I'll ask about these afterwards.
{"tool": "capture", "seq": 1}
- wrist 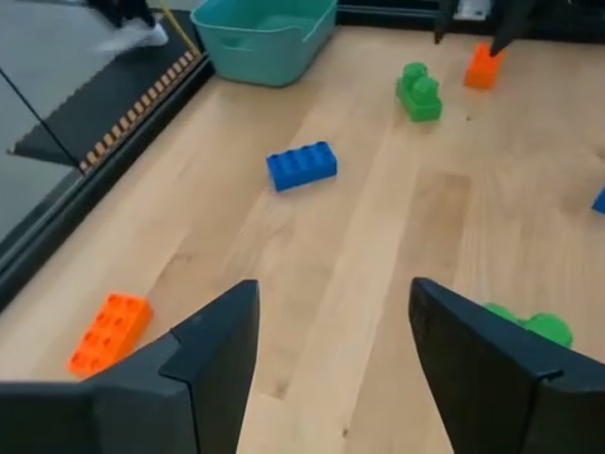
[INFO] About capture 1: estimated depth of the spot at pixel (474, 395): 75 mm
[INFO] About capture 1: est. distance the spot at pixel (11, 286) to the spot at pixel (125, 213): 113 mm
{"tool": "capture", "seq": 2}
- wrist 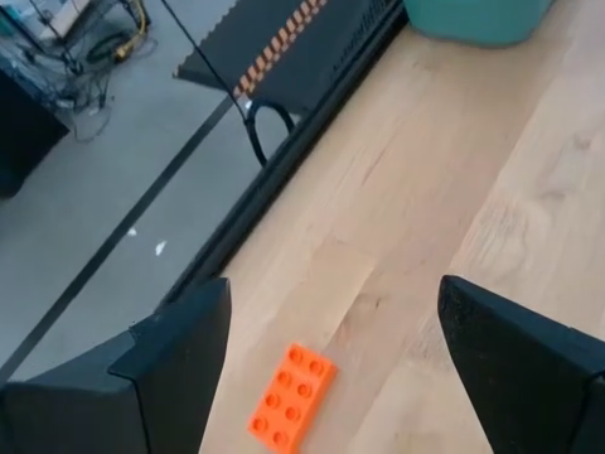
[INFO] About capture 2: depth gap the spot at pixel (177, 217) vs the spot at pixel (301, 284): 1264 mm
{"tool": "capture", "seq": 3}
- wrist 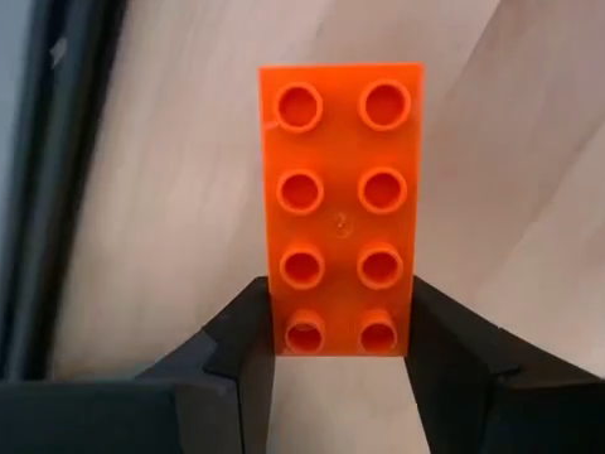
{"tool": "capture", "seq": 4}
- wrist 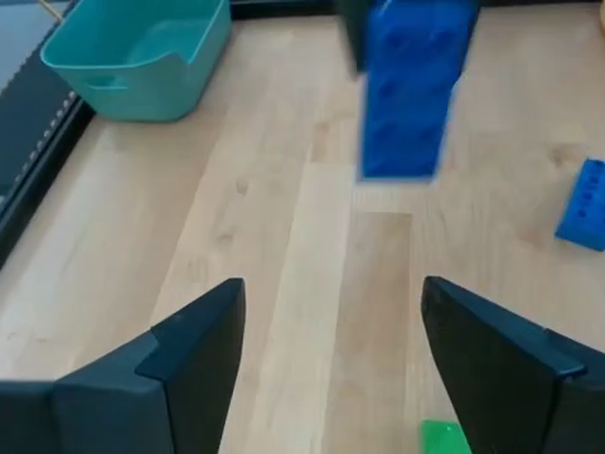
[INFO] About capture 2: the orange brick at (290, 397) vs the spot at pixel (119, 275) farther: The spot at pixel (119, 275)
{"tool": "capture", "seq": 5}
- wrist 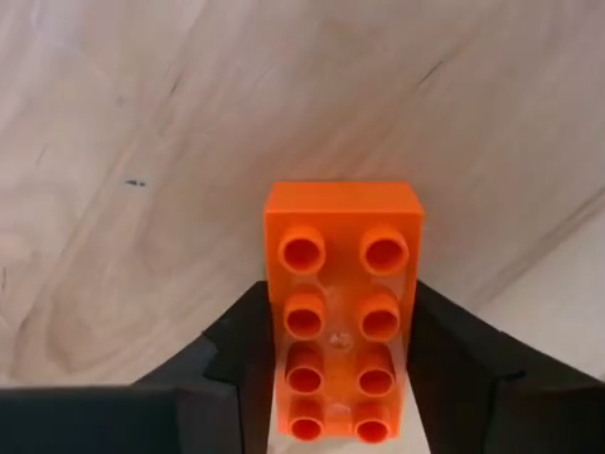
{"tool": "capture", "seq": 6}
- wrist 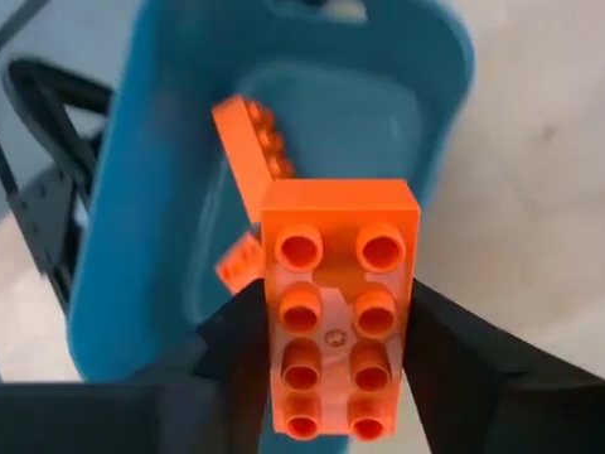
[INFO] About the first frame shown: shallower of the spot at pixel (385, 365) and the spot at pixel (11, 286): The spot at pixel (385, 365)
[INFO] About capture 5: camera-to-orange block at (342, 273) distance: 83 mm
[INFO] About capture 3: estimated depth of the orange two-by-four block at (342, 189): 76 mm
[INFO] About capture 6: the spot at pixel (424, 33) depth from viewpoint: 151 mm
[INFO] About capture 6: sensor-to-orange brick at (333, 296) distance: 88 mm
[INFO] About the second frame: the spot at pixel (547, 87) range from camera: 338 mm
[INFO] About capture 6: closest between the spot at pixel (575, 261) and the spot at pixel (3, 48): The spot at pixel (575, 261)
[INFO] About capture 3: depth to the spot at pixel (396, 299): 82 mm
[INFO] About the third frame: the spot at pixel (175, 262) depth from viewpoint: 167 mm
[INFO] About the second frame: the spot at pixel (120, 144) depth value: 1935 mm
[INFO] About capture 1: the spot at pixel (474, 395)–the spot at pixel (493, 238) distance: 295 mm
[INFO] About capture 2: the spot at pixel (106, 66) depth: 2331 mm
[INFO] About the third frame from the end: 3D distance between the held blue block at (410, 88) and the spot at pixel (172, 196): 276 mm
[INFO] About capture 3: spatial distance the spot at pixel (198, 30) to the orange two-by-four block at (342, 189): 94 mm
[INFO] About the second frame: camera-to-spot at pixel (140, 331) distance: 74 mm
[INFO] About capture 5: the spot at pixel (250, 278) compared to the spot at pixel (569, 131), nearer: The spot at pixel (569, 131)
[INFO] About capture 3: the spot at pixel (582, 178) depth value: 131 mm
